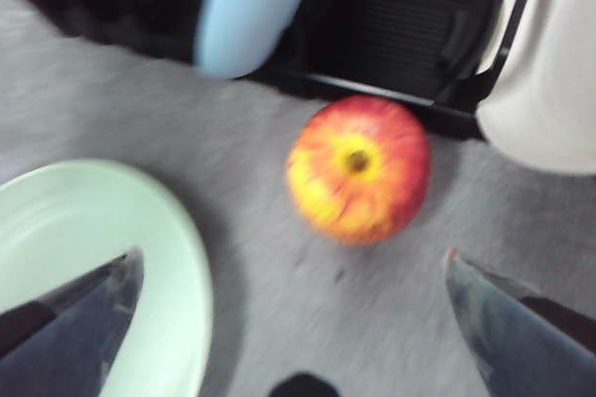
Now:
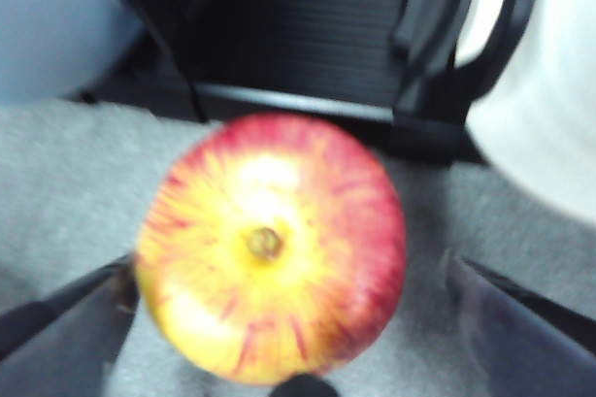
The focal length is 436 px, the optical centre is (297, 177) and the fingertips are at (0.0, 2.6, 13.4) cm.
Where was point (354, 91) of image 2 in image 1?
[411, 87]
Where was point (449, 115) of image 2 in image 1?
[467, 109]
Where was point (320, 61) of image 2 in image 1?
[391, 66]
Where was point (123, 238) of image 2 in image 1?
[254, 164]
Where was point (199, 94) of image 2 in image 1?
[313, 80]
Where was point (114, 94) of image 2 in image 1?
[254, 76]
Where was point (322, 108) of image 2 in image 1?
[389, 95]
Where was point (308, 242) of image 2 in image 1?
[381, 160]
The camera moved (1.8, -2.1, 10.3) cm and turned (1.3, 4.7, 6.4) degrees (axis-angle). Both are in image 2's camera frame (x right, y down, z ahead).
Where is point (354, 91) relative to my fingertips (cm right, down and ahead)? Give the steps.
Same point in image 1: (411, 87)
Lens distortion: small
With the camera's turn undone = (411, 87) rotated by (-1.3, -4.7, -6.4) degrees = (363, 89)
Parallax in x = 363 - 354 = 9 px, too small to triangulate
Estimated depth: about 17.4 cm
Right of the camera = (x - centre x) * depth / focal length = (354 - 297) * 17.4 / 436 = 2.3 cm
Down from the camera = (y - centre y) * depth / focal length = (91 - 177) * 17.4 / 436 = -3.4 cm
From the fingertips = (right, down, depth) - fingertips = (2.3, -3.4, 17.4) - (0.0, 2.6, 13.4) = (2.3, -6.0, 4.0) cm
Between the fingers? no
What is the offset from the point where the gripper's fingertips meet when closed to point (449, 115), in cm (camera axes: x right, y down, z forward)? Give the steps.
Same point in image 1: (467, 109)
Lens distortion: small, but the parallax is too slight for a reliable depth
Estimated depth: about 14.5 cm
Right of the camera = (x - centre x) * depth / focal length = (449 - 297) * 14.5 / 436 = 5.1 cm
Down from the camera = (y - centre y) * depth / focal length = (115 - 177) * 14.5 / 436 = -2.1 cm
From the fingertips = (right, down, depth) - fingertips = (5.1, -2.1, 14.5) - (0.0, 2.6, 13.4) = (5.1, -4.7, 1.1) cm
Between the fingers? no
